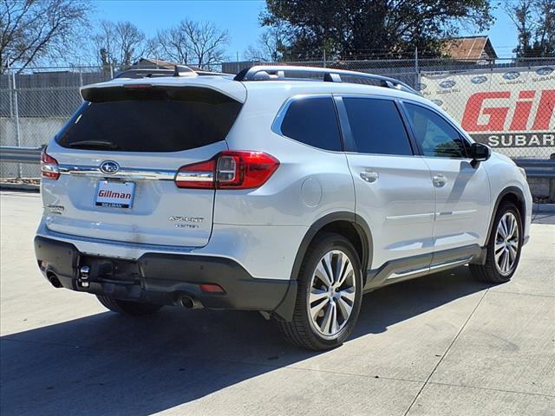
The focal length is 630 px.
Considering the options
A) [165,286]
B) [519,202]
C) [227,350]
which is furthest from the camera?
[519,202]

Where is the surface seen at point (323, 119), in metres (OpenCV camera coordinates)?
(0.33, -0.63, 4.50)

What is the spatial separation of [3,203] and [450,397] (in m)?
10.6

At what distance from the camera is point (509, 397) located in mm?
3705

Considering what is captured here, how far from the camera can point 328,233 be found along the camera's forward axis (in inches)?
171

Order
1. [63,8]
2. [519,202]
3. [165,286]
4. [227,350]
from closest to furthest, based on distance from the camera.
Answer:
1. [165,286]
2. [227,350]
3. [519,202]
4. [63,8]

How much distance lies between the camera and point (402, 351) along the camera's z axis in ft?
14.8

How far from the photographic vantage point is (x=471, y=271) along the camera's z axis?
6340mm

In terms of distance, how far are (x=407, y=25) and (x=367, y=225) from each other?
98.3 ft

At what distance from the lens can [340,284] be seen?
4.51 metres

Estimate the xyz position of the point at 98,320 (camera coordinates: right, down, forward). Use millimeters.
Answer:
(-1581, 992, 5590)

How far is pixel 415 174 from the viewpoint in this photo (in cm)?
507

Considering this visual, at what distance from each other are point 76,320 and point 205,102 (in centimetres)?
267

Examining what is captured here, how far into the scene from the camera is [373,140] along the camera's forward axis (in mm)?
4852

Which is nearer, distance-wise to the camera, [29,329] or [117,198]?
[117,198]

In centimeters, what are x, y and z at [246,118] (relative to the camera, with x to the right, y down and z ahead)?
(-19, -56, 397)

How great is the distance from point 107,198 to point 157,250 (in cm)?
54

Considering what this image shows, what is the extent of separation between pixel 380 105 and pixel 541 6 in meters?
36.3

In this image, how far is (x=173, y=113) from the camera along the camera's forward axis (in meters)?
4.09

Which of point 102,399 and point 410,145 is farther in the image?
point 410,145

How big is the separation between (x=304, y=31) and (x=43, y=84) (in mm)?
15623

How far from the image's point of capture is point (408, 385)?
392 centimetres

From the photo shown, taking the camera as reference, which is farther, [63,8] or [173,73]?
[63,8]
